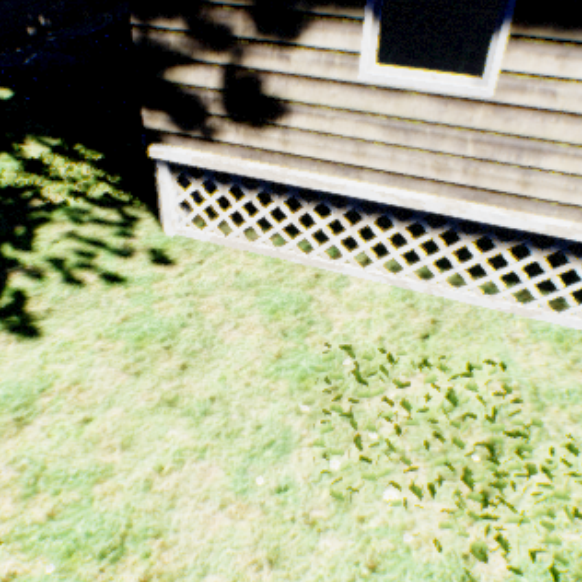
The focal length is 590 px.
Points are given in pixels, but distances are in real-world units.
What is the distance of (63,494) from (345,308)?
2938 millimetres

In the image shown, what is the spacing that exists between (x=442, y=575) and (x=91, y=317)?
3611 millimetres

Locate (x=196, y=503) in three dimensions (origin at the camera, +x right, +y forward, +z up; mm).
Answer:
(-651, 3932, -1442)

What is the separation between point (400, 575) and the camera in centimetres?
362

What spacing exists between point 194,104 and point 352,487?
142 inches

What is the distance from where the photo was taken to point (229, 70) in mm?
5133

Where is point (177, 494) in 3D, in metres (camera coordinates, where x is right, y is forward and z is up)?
(-0.79, 3.98, -1.40)

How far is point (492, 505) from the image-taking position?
4.02 metres

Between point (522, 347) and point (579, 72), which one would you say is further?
point (522, 347)

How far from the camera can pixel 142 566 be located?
11.7 ft

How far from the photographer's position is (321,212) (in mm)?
7008

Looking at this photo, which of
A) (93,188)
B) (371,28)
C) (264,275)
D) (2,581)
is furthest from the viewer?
(93,188)

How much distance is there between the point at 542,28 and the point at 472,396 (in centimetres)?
274

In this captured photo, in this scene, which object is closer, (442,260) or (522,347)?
(522,347)

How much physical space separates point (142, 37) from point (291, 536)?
14.2ft

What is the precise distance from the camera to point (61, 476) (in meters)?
4.04

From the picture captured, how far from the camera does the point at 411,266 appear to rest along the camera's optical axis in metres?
5.75

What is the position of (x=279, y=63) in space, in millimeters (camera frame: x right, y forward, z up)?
(-114, 4953, 1893)

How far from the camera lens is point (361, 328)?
5.41 meters

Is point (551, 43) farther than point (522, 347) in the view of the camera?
No

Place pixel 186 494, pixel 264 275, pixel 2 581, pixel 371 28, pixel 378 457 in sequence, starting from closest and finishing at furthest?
pixel 2 581
pixel 186 494
pixel 378 457
pixel 371 28
pixel 264 275

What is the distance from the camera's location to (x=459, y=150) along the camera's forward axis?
192 inches

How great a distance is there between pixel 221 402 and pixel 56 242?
299 cm
